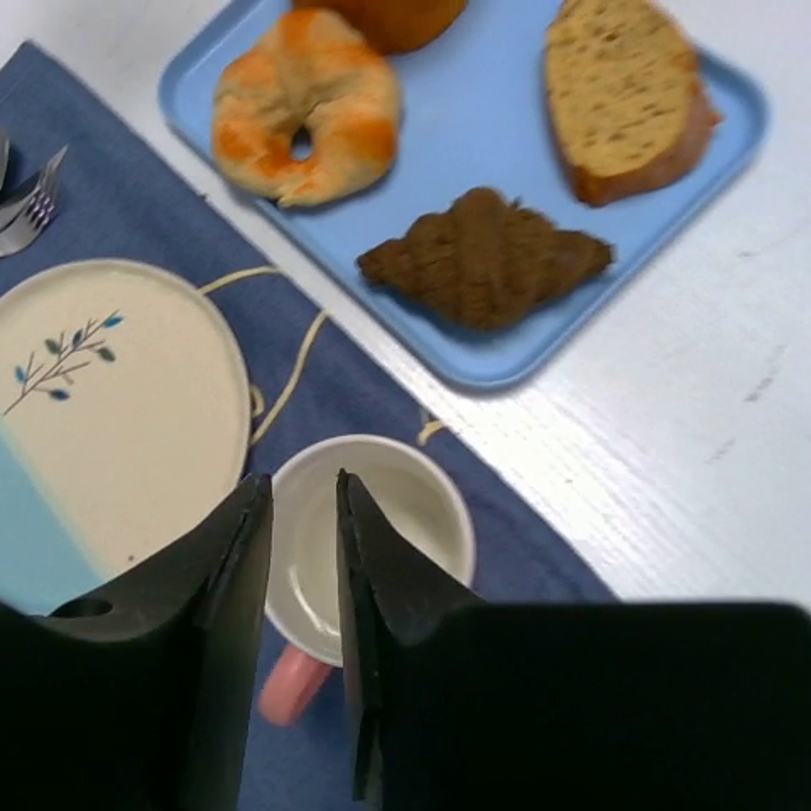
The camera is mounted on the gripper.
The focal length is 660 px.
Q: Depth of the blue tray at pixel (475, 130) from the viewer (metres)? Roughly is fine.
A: 0.37 m
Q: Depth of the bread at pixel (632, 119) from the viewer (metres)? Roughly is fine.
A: 0.33 m
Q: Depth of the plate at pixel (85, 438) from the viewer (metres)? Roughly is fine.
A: 0.38 m
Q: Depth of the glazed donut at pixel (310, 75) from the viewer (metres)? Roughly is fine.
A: 0.35 m
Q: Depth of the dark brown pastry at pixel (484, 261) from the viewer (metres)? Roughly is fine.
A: 0.30 m
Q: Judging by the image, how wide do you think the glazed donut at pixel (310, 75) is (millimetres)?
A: 102 mm
